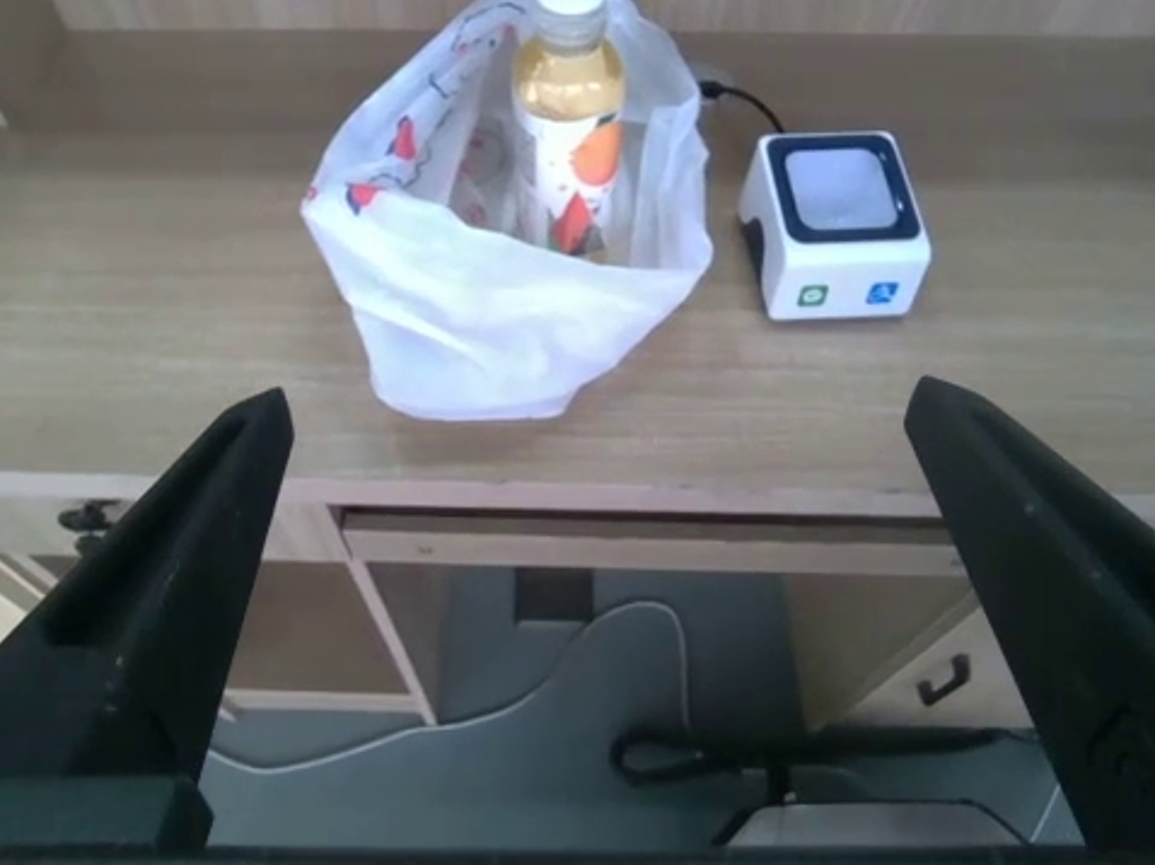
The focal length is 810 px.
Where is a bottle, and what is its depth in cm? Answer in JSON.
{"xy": [566, 68], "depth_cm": 43.9}
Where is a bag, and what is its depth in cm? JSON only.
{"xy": [498, 320], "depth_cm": 43.3}
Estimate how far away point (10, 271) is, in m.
0.559
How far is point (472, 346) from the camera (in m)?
0.435
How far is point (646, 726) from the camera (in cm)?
107.9
